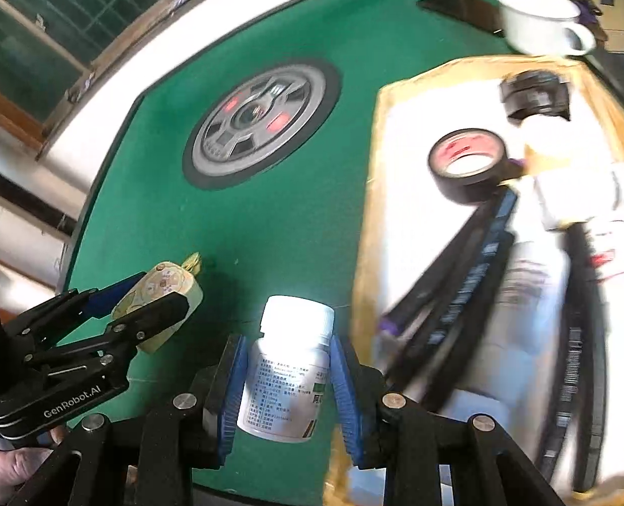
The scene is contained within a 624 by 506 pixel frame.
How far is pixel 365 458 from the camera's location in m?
0.065

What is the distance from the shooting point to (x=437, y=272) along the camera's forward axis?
16.1cm

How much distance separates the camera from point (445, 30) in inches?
10.38

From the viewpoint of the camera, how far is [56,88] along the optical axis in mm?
1081

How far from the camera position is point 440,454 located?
64 mm

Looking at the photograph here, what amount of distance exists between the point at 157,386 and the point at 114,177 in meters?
0.414

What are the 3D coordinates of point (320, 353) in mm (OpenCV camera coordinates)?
(4, 37, 111)

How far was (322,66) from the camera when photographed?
1.043 ft

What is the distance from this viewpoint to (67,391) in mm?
84

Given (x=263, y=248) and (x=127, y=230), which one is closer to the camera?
(x=263, y=248)

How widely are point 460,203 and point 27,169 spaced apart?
2.014 metres

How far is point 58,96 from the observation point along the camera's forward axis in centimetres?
112.6

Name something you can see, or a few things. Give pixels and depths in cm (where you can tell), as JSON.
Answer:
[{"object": "yellow tray", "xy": [376, 136], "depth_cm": 23.5}, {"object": "white pill bottle", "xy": [290, 368], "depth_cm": 10.5}, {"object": "white mug", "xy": [539, 21]}, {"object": "black tape roll", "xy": [469, 162], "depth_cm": 17.1}, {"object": "dark block", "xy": [534, 96]}, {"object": "box", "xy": [165, 280], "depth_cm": 16.1}]

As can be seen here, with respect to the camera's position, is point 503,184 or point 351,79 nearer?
point 503,184

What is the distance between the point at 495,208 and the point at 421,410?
132 millimetres

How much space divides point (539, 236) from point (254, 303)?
19.2 cm

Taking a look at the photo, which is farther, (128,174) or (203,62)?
(203,62)

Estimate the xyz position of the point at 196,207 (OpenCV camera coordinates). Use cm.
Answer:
(-11.6, -4.7, 29.6)
